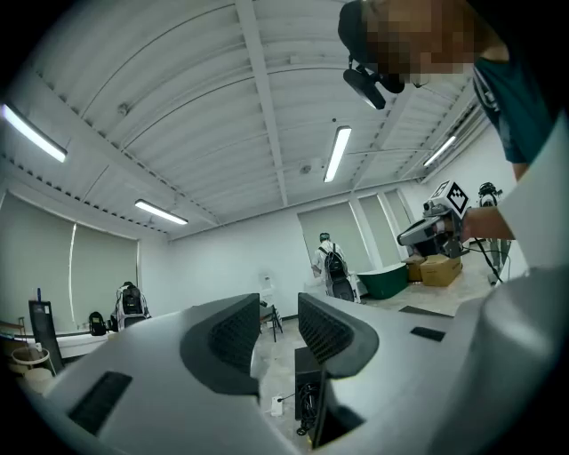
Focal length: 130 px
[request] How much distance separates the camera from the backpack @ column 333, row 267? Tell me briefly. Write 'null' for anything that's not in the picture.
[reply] Looks like 7.0 ft.
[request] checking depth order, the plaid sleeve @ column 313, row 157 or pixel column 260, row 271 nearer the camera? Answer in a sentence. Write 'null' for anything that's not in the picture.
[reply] null
